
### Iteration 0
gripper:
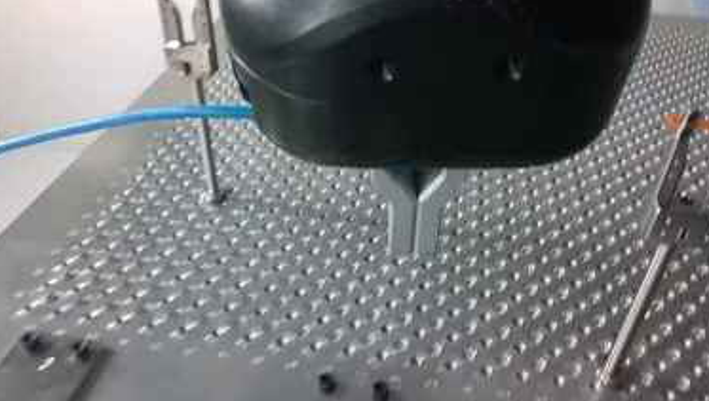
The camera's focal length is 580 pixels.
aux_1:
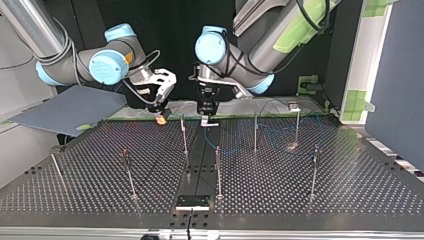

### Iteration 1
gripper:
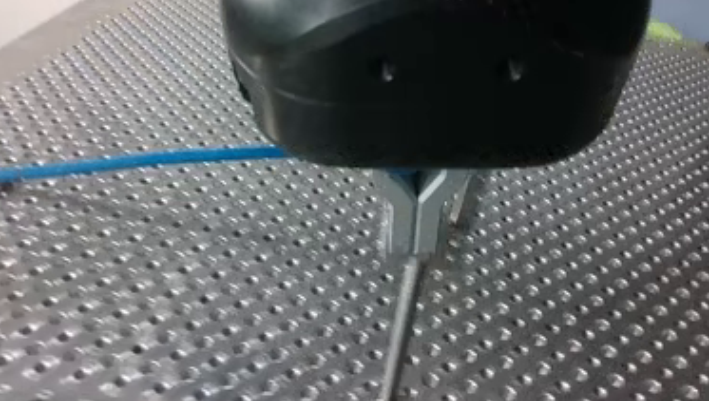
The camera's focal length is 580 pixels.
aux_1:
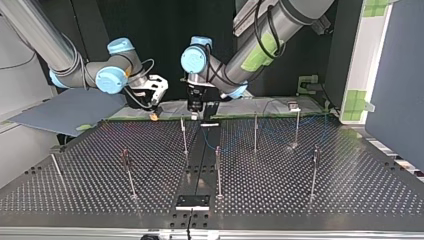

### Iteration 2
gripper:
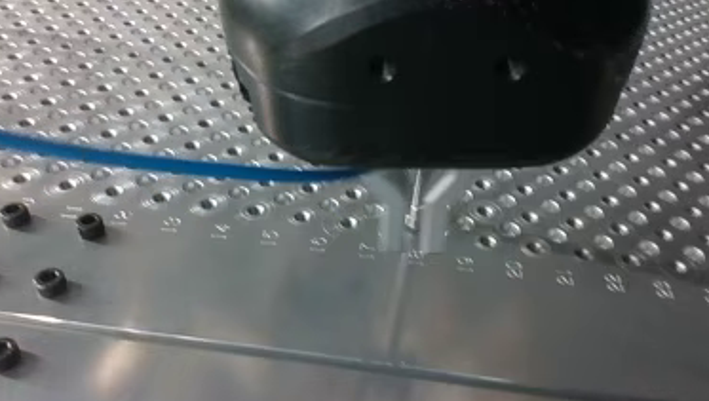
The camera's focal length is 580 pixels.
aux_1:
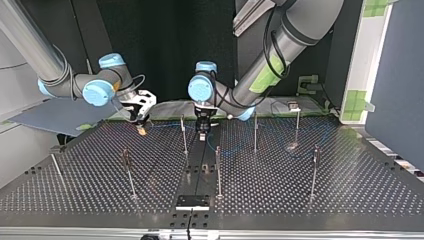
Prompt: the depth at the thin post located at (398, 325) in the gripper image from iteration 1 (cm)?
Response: Approximately 24.6 cm

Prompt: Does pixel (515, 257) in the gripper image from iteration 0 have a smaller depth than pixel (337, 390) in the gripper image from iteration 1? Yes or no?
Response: No

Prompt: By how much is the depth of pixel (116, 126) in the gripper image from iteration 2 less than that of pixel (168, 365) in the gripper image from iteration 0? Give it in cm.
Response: 4.5 cm

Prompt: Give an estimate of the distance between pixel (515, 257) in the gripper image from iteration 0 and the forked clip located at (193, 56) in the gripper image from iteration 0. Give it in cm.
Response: Approximately 26.0 cm

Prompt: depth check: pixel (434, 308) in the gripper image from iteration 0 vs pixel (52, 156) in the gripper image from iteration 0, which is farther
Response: Pixel (52, 156) in the gripper image from iteration 0

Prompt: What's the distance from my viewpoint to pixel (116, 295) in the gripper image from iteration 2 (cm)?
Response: Approximately 20.6 cm

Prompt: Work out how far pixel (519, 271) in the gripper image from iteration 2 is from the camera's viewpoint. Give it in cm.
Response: Approximately 23.3 cm

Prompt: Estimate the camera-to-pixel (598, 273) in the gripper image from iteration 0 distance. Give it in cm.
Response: Approximately 39.6 cm

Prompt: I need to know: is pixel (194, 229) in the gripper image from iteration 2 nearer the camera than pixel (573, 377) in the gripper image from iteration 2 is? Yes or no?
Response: No

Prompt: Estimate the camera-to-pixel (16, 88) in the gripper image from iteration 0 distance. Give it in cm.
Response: Approximately 170.0 cm

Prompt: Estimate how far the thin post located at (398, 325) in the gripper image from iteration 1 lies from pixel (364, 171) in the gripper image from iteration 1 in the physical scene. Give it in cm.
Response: Approximately 22.0 cm

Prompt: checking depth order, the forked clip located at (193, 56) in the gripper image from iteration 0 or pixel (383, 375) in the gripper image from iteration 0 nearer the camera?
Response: Pixel (383, 375) in the gripper image from iteration 0

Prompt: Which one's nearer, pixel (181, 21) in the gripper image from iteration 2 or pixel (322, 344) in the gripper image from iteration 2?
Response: Pixel (322, 344) in the gripper image from iteration 2

